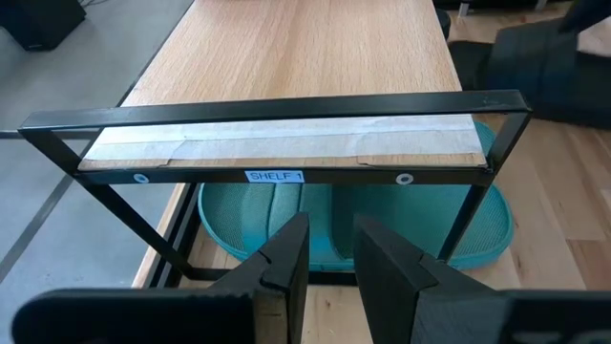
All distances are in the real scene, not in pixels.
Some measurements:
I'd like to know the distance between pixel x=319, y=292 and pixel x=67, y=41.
343.4 centimetres
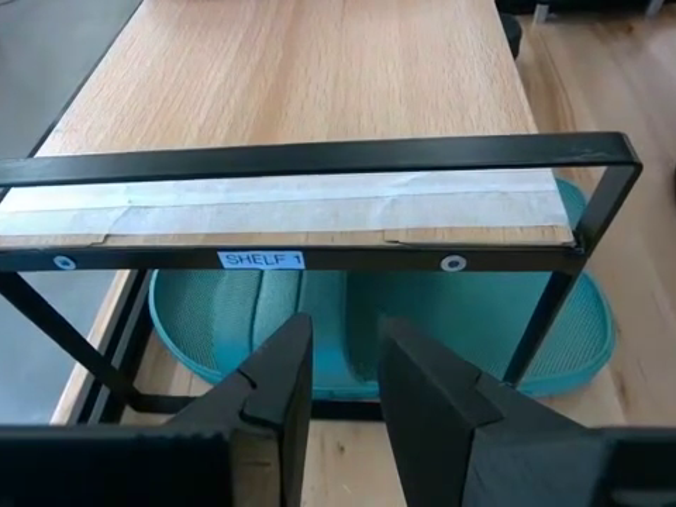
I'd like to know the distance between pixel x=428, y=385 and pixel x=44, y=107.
260.1 centimetres
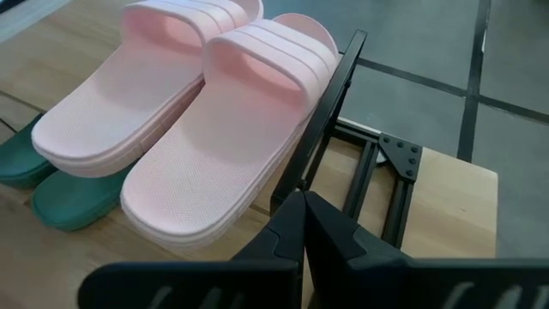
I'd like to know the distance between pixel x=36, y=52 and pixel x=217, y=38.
22.4 centimetres
